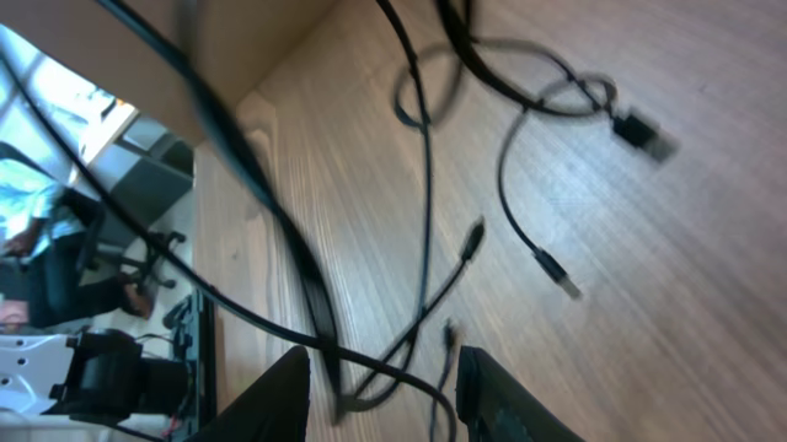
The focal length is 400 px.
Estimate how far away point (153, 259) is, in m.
2.46
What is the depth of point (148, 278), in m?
2.40
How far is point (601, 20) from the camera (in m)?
0.38
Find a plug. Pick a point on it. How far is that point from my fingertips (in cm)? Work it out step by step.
Where the fingertips would meet: at (388, 366), depth ~ 9.5 cm
Plug: at (635, 128), depth ~ 31.7 cm
Forward = object depth - fingertip depth = 31.7 - 9.5 = 22.2 cm
Right of the fingertips ~ 19.7 cm
Down from the fingertips ~ -10.9 cm
Distance = sqrt(forward**2 + right**2 + down**2) = sqrt(22.2**2 + 19.7**2 + (-10.9)**2) = 31.6 cm
